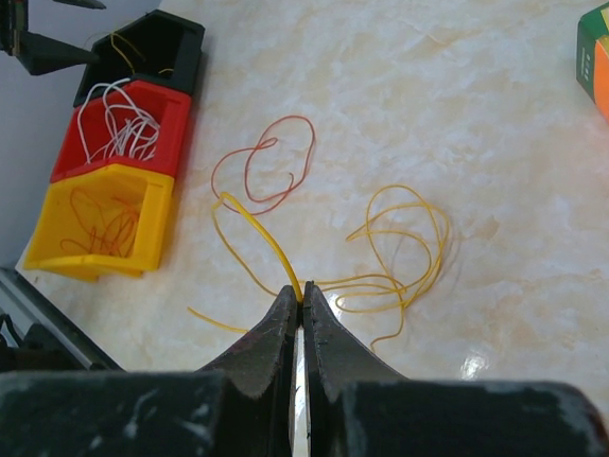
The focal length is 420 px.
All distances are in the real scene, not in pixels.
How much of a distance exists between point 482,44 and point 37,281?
2.230ft

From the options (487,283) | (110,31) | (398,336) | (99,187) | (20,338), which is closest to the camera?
(487,283)

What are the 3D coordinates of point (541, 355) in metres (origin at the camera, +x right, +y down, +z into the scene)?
(0.162, 0.087, 0.277)

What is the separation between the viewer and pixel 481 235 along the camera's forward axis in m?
0.327

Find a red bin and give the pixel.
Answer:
[116,155]

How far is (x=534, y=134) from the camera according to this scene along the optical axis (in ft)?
1.095

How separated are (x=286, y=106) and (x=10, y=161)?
510 mm

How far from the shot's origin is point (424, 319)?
1.069 feet

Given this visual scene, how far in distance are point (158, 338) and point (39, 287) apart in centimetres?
29.1

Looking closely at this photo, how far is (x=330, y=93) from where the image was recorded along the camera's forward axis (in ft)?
1.525

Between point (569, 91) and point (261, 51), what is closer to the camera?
point (569, 91)

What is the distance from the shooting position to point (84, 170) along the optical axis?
0.522 metres

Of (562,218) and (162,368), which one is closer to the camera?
(562,218)

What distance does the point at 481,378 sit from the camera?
291 mm

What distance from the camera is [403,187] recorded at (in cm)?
37.7

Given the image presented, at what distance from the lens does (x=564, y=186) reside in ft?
1.011

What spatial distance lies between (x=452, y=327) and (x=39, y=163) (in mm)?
731

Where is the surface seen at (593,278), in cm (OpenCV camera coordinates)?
(19.9, 3.4, 27.8)
